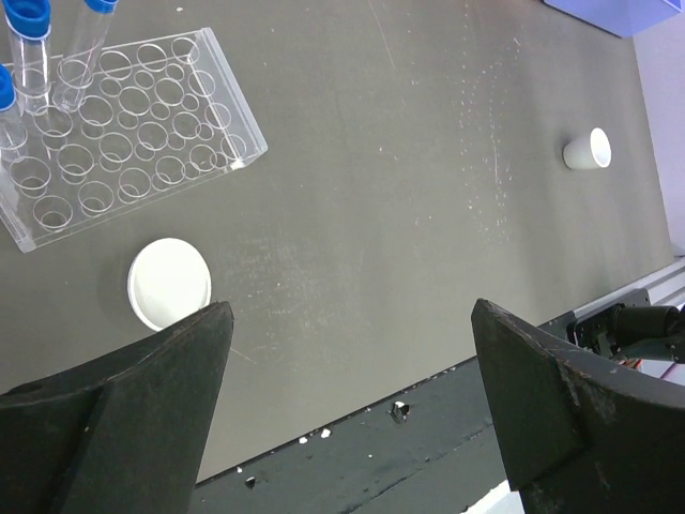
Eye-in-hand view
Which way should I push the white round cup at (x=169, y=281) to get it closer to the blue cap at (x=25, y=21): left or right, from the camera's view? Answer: left
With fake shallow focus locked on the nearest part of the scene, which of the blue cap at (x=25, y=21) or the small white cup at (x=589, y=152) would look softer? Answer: the small white cup
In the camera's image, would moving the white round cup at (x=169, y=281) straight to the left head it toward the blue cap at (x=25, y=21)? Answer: yes
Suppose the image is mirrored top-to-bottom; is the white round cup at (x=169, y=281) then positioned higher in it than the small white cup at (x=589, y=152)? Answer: yes
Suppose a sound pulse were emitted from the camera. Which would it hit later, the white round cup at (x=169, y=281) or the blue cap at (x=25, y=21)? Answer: the white round cup
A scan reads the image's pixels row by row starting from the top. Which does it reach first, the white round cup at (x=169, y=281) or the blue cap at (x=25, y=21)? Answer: the blue cap
